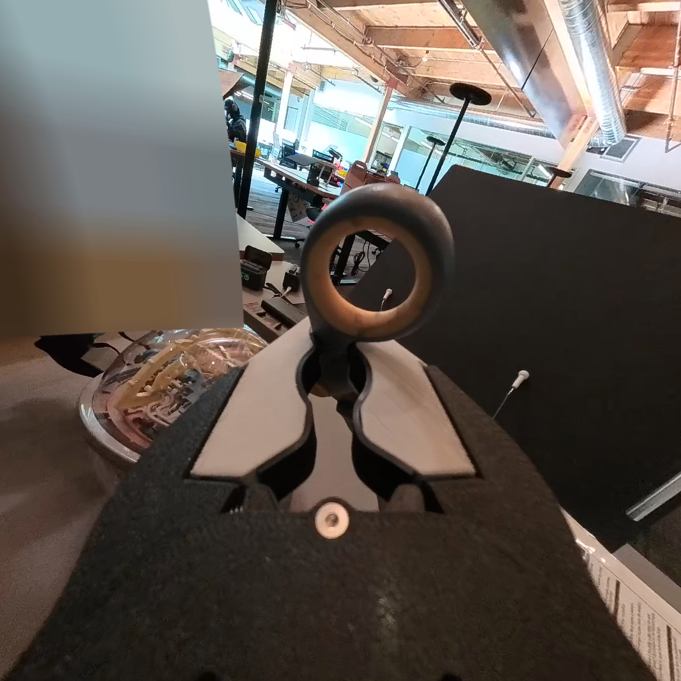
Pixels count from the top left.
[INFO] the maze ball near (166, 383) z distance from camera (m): 0.26
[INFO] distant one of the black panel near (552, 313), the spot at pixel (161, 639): black panel near (552, 313)
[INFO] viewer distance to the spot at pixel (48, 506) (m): 0.27
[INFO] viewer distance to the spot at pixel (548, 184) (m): 4.53
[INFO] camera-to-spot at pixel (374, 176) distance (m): 2.19
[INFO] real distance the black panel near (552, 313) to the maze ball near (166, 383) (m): 0.41
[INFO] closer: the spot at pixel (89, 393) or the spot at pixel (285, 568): spot at pixel (285, 568)
